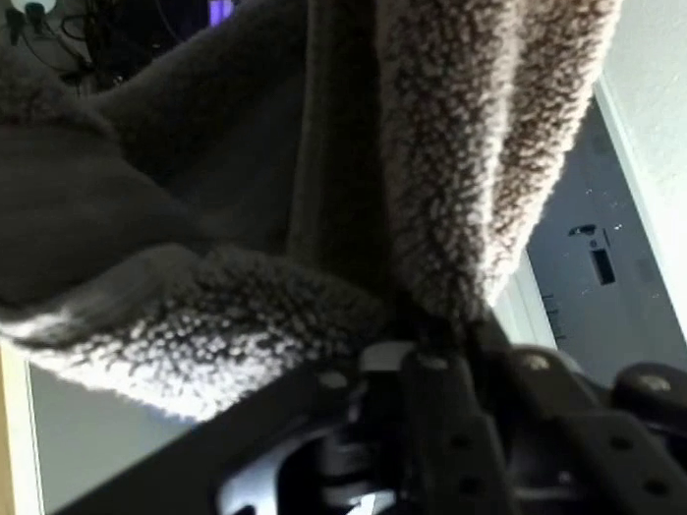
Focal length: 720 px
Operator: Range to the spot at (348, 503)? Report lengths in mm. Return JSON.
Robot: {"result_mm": 124}
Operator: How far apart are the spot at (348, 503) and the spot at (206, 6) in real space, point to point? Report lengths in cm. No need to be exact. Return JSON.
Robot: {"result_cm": 136}
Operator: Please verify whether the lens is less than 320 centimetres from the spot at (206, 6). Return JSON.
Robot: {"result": true}
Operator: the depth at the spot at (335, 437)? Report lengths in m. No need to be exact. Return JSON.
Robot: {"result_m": 0.12}
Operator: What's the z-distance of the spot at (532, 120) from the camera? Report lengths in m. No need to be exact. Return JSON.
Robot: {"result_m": 0.14}
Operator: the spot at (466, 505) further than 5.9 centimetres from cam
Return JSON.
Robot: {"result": true}
